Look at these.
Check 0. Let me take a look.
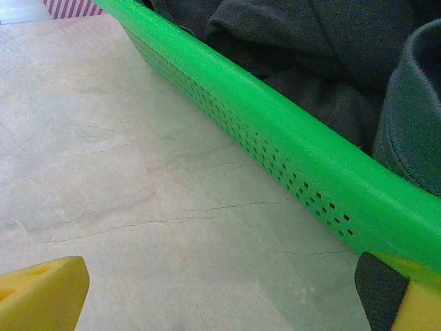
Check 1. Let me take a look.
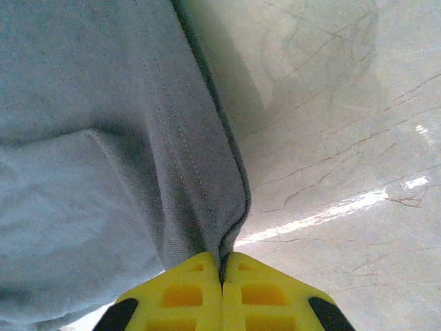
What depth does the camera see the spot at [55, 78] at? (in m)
Somewhere near 0.147 m.
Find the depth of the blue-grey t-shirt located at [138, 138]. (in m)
I'd estimate 0.148 m.
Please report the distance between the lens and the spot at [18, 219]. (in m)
Approximately 0.206 m.
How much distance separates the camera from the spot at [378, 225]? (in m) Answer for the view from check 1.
About 0.126 m.
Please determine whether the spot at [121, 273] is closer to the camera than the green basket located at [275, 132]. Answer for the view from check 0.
No
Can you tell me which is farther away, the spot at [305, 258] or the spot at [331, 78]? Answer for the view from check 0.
That would be the spot at [331, 78].
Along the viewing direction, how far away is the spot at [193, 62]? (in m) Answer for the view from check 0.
It's 0.115 m away.
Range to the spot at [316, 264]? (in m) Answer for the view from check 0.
About 0.147 m.
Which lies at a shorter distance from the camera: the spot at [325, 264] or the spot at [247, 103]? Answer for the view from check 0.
The spot at [247, 103] is closest.
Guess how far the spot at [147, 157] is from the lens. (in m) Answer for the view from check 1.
Roughly 0.149 m.
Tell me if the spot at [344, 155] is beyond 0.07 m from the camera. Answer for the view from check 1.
Yes
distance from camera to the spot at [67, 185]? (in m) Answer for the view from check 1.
Estimated at 0.176 m.
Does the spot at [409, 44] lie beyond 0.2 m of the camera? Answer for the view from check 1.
No
